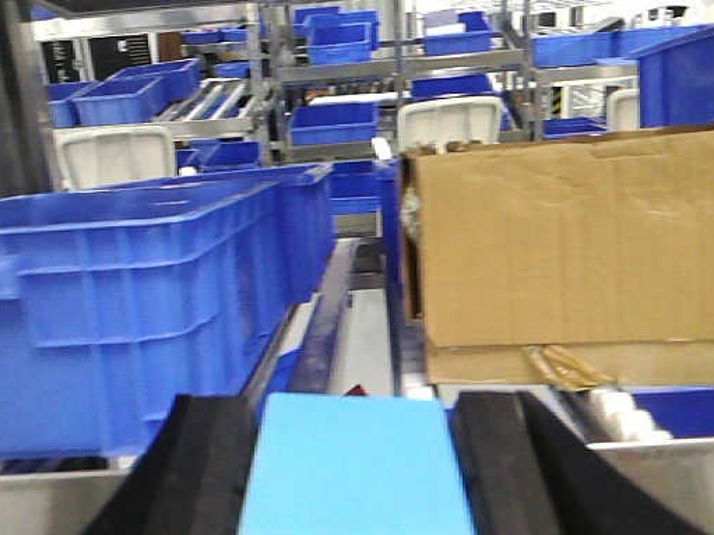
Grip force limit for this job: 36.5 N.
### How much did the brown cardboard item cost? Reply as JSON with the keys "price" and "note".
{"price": null, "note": "The price can't be told from the photo."}

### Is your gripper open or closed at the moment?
It looks closed around a light blue object.

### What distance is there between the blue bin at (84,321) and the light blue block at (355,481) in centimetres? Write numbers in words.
thirty-seven centimetres

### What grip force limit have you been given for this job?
36.5 N

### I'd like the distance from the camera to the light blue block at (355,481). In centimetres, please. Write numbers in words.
nine centimetres

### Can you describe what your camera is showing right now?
I see a storage area with blue plastic bins, a large piece of brown cardboard and metal racks in the background, with a light blue object and dark gripper fingers at the bottom of the view.

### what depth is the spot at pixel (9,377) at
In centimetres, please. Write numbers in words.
forty-four centimetres

